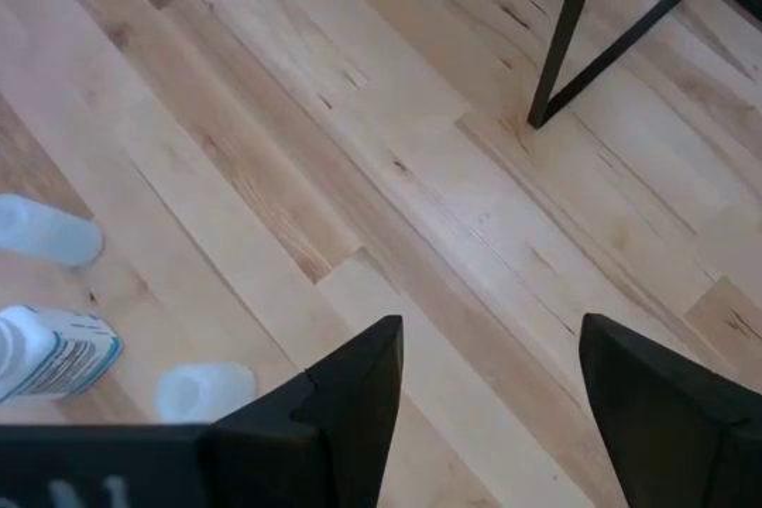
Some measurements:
Shifting the white cap located at x=206, y=390 which way, right or left in the camera view, would widen the horizontal gap between it and the bottle located at x=58, y=346?
Options: left | right
right
Tap the bottle located at x=58, y=346 on its right side, camera view. Does the bottle located at x=58, y=346 end up closer or farther, relative to the white cap located at x=206, y=390?
Options: closer | farther
farther
